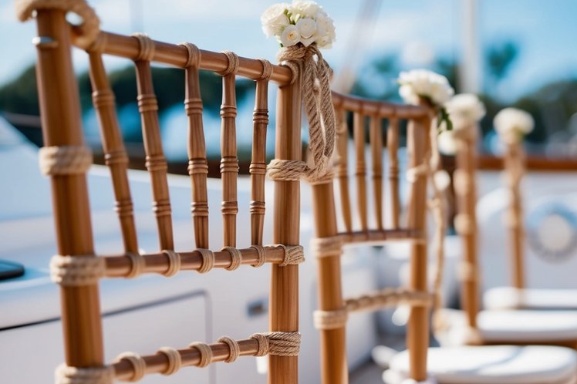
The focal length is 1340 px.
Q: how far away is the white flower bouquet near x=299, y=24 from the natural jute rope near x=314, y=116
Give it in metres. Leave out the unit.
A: 0.10
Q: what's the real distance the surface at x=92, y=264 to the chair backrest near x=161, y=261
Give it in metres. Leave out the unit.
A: 0.09
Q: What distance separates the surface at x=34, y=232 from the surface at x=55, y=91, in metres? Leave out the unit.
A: 0.87
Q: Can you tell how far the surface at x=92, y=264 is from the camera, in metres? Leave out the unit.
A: 1.25
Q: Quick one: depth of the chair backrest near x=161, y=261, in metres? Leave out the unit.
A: 1.32
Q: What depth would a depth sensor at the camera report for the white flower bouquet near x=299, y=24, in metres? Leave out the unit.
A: 1.48
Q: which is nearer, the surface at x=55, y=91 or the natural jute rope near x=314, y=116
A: surface at x=55, y=91
